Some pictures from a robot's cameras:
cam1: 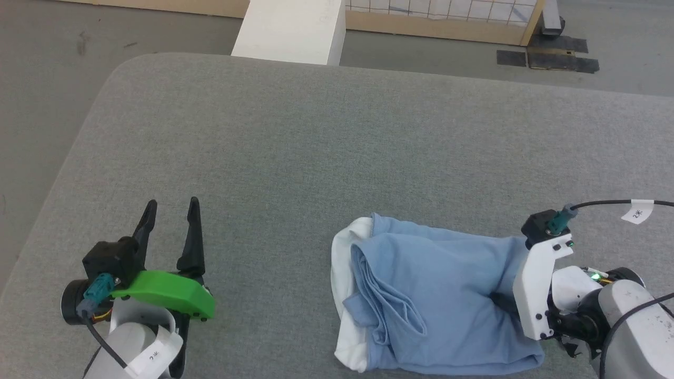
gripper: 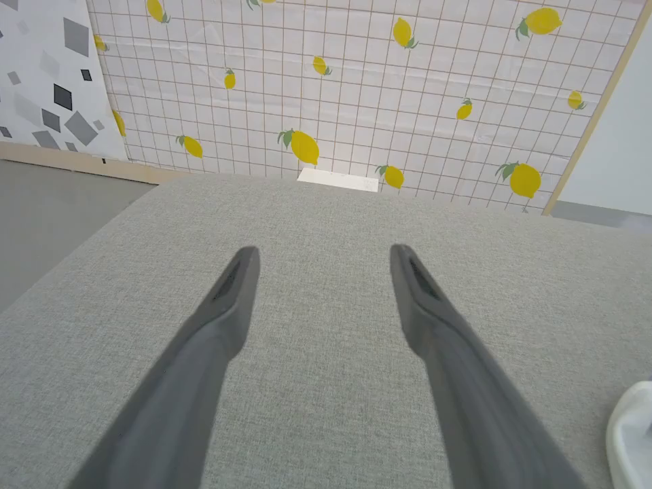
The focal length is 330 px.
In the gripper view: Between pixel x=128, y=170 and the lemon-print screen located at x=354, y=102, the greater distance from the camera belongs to pixel x=128, y=170.
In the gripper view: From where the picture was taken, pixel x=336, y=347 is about 230 millimetres away.
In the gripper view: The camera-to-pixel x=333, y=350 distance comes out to 228 millimetres.
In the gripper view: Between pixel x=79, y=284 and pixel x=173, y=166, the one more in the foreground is pixel x=79, y=284.
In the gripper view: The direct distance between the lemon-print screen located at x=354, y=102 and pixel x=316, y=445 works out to 798 millimetres.
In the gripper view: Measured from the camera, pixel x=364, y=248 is 319 millimetres away.
